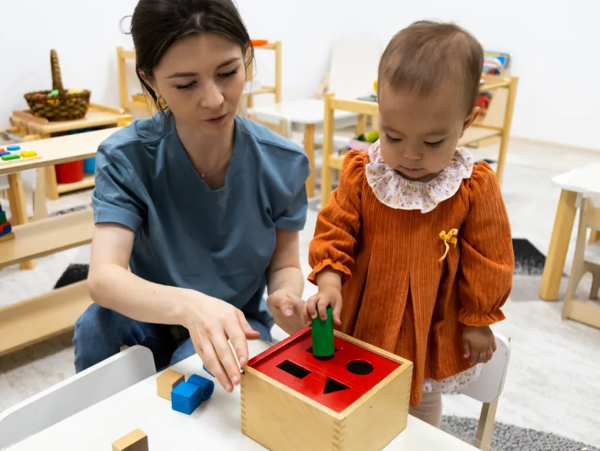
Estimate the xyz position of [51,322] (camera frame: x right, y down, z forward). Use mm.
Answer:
(-813, 317, 1871)

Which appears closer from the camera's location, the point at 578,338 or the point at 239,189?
the point at 239,189

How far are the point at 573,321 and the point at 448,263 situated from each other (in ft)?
4.84

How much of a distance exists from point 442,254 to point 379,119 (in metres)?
0.22

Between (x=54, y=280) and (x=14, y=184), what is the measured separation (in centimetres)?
41

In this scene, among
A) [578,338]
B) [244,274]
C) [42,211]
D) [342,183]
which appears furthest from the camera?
[42,211]

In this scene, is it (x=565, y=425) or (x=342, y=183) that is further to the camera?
(x=565, y=425)

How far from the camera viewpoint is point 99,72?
11.5 ft

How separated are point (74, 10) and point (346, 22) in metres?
2.29

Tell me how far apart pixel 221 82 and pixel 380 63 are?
296mm

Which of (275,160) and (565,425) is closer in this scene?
(275,160)

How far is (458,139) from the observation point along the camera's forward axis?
86cm

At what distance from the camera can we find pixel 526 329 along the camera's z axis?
209 centimetres

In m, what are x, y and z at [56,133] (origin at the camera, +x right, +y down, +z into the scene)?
(-1.27, -0.48, 3.00)

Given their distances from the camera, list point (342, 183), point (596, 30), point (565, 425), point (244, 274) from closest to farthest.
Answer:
1. point (342, 183)
2. point (244, 274)
3. point (565, 425)
4. point (596, 30)

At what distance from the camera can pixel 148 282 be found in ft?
2.98

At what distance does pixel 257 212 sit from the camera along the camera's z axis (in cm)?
112

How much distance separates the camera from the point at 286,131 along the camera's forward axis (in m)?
3.16

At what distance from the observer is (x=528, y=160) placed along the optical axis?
13.4 feet

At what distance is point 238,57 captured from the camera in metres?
1.01

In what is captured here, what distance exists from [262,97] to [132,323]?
347 cm

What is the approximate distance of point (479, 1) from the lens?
14.5 ft

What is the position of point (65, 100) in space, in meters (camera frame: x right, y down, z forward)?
(-1.18, -0.63, 2.91)
